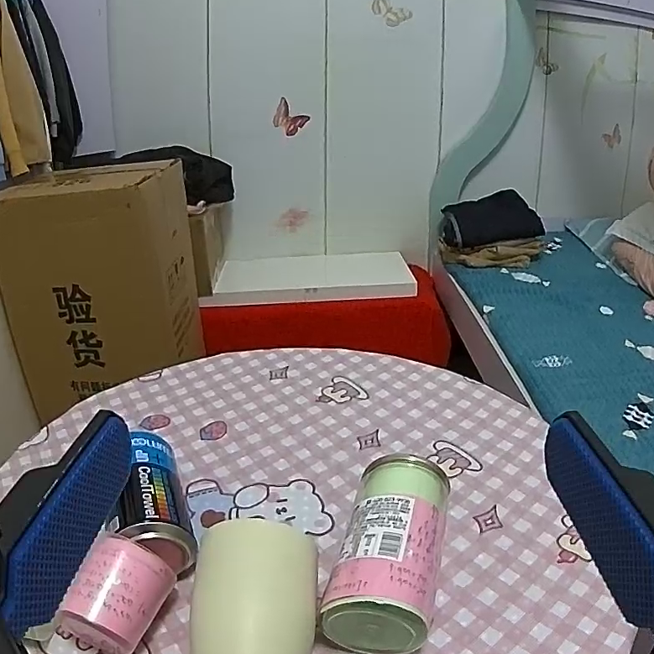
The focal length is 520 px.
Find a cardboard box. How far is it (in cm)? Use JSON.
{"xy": [206, 227], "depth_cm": 150.0}
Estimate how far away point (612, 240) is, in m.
1.59
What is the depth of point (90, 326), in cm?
113.7
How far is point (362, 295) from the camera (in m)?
1.59
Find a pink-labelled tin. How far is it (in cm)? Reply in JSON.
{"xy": [122, 587], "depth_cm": 25.6}
